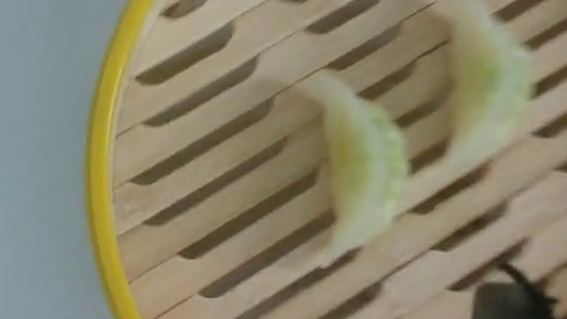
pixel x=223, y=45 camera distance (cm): 32.1
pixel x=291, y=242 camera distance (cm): 32.1
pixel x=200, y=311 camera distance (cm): 31.4
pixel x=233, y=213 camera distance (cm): 32.0
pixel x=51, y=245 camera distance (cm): 34.1
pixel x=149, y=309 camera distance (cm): 31.1
